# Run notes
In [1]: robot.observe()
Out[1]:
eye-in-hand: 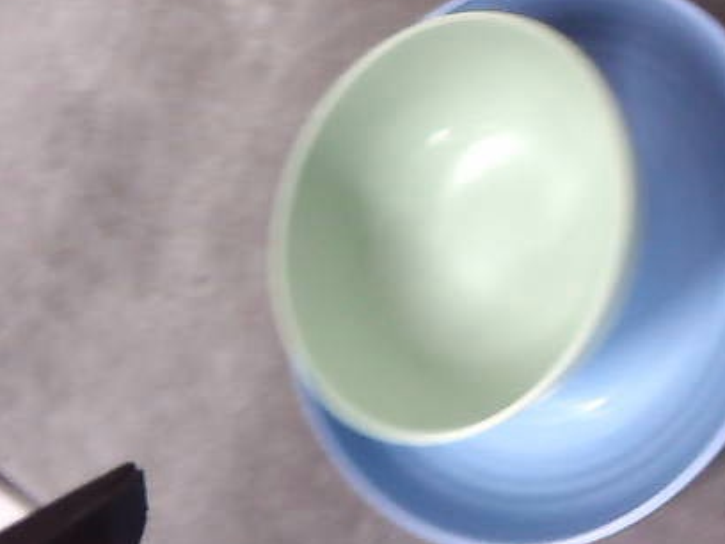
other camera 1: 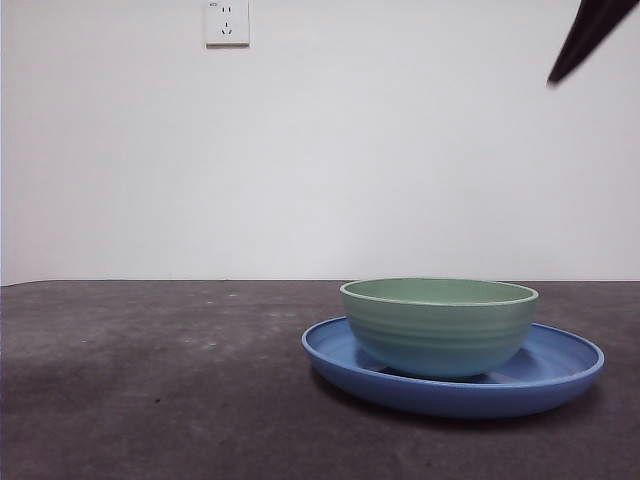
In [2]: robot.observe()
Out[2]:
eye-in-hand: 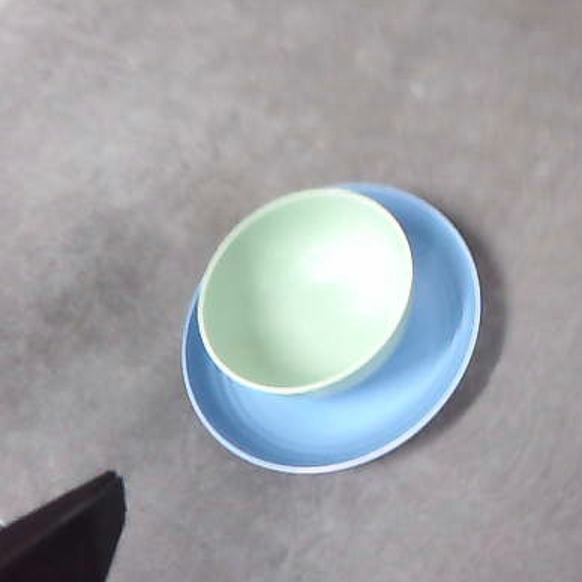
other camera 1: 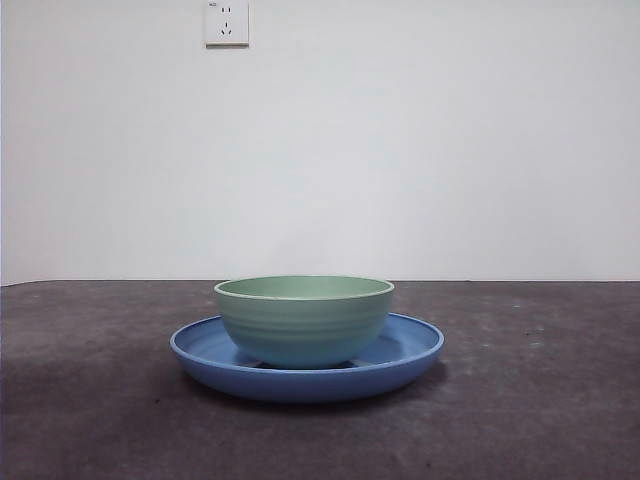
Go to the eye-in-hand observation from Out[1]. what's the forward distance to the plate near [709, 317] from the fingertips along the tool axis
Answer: roughly 5.3 inches
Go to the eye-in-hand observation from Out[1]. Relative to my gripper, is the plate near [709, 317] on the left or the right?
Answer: right
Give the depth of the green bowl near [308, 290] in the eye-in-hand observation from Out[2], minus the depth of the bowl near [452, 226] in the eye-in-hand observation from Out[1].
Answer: 5.4 inches
